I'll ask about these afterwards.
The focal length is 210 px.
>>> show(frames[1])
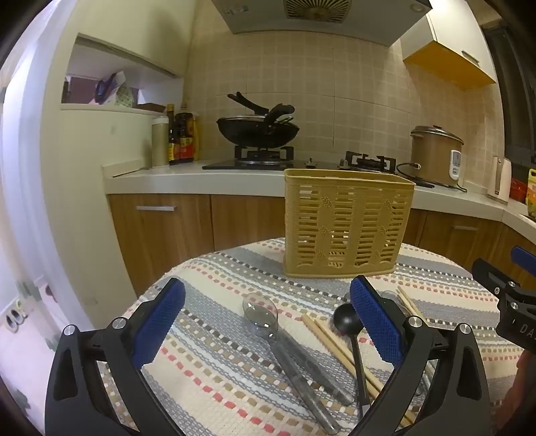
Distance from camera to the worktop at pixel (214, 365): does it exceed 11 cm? yes
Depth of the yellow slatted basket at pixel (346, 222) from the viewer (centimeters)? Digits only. 25.2
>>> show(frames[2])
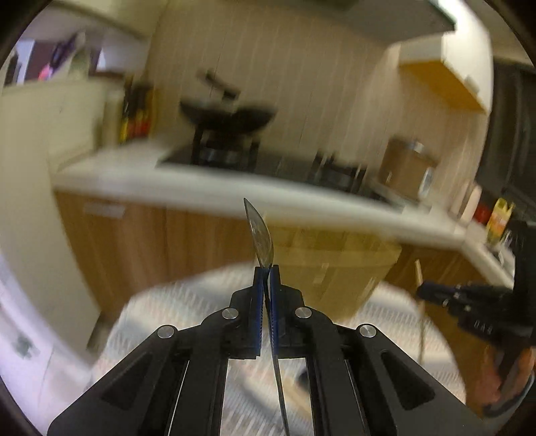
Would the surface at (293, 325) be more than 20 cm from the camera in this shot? no
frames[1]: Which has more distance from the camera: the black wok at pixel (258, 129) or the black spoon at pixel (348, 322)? black wok
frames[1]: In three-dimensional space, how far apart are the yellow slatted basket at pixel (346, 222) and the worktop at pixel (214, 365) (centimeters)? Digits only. 22.5
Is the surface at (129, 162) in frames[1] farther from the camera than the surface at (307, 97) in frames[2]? no
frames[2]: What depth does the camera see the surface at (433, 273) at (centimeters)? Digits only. 64.4
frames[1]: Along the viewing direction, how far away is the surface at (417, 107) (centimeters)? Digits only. 79.4
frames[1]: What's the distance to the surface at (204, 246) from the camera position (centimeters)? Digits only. 56.0
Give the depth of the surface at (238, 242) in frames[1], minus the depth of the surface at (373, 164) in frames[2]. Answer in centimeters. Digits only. -45.2
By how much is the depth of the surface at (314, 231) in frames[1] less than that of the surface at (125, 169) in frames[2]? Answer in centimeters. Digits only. 12.0
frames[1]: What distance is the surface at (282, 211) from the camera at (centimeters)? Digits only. 49.6
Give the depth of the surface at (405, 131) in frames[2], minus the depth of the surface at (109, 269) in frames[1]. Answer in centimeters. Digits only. 34.6
